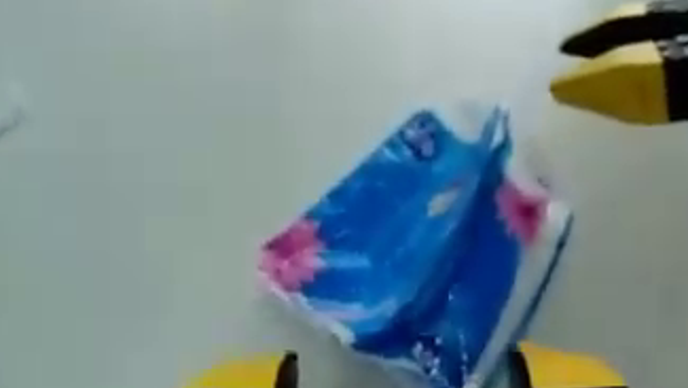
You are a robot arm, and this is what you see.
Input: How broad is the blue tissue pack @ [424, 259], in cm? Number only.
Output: 11.1
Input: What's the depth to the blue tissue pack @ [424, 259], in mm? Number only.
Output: 180
